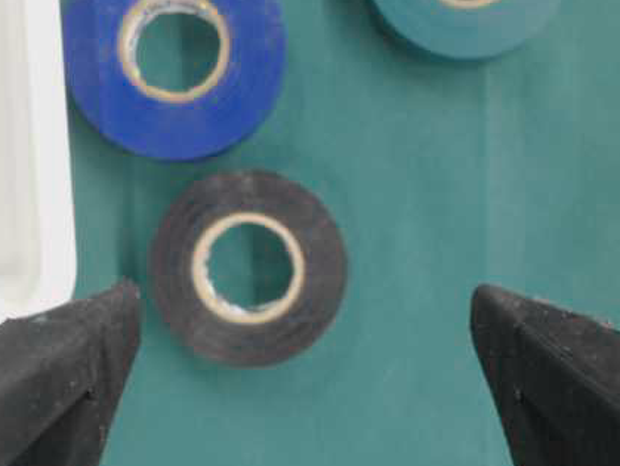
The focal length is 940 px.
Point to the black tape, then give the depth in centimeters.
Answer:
(249, 268), 33.2 centimeters

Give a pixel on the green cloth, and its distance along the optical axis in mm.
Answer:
(431, 216), 335 mm

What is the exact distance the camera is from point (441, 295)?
1.098ft

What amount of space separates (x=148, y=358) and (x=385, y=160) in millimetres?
109

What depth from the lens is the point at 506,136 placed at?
0.337m

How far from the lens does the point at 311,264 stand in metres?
0.314

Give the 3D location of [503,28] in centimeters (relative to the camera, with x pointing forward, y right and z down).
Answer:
(31.9, 6.5, -6.8)

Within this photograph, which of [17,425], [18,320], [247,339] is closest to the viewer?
[17,425]

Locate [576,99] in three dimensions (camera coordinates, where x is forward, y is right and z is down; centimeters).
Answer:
(33.8, 9.5, -4.7)

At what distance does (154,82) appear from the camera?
33.2 centimetres

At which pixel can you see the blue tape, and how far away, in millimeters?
[175, 45], 333 millimeters

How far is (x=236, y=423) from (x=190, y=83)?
121 mm

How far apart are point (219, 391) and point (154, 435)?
0.091 feet

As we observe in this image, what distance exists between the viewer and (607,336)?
0.421 feet

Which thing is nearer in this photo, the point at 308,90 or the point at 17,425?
the point at 17,425

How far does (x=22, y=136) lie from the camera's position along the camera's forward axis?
1.021 feet

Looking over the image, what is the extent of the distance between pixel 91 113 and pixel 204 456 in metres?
0.125

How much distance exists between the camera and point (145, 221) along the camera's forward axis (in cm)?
33.1

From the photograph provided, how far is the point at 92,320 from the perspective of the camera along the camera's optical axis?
0.136m

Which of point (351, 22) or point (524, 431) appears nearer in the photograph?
point (524, 431)
